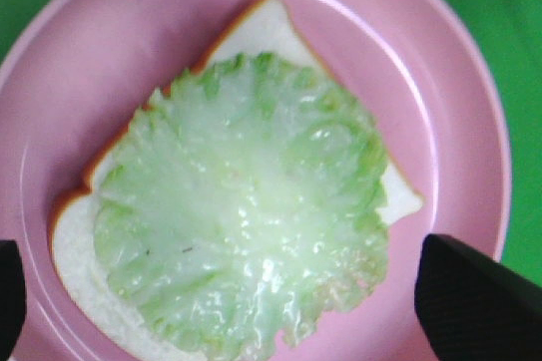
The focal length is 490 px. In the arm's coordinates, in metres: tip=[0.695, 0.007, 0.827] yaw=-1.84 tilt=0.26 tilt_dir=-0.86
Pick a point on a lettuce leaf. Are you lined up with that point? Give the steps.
Lettuce leaf: at (243, 223)
Going straight down, the gripper lands at: (190, 200)
Error right in the image ~ 0.020 m
Error up in the image ~ -0.010 m
Image right, in the arm's axes = (cos(yaw), sin(yaw)) = (cos(-1.84), sin(-1.84)) = (-0.266, -0.964)
Image up, in the arm's axes = (-sin(yaw), cos(yaw)) = (0.964, -0.266)
Move = error right * image right + error up * image up = 0.020 * (-0.266, -0.964) + (-0.010) * (0.964, -0.266) = (-0.015, -0.017) m
Goal = tip + move = (0.695, 0.007) + (-0.015, -0.017) = (0.680, -0.010) m
Length of the move = sqrt((-0.015)**2 + (-0.017)**2) = 0.023 m
Lined up (within 0.02 m)? 0.023 >= 0.02, so no
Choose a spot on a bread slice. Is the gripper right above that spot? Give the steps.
Bread slice: at (272, 24)
Going straight down, the gripper lands at: (190, 200)
Error right in the image ~ 0.031 m
Error up in the image ~ 0.067 m
Image right, in the arm's axes = (cos(yaw), sin(yaw)) = (cos(-1.84), sin(-1.84)) = (-0.266, -0.964)
Image up, in the arm's axes = (-sin(yaw), cos(yaw)) = (0.964, -0.266)
Move = error right * image right + error up * image up = 0.031 * (-0.266, -0.964) + 0.067 * (0.964, -0.266) = (0.056, -0.048) m
Goal = tip + move = (0.695, 0.007) + (0.056, -0.048) = (0.751, -0.041) m
Length of the move = sqrt(0.056**2 + (-0.048)**2) = 0.074 m
Lined up (within 0.02 m)? 0.074 >= 0.02, so no
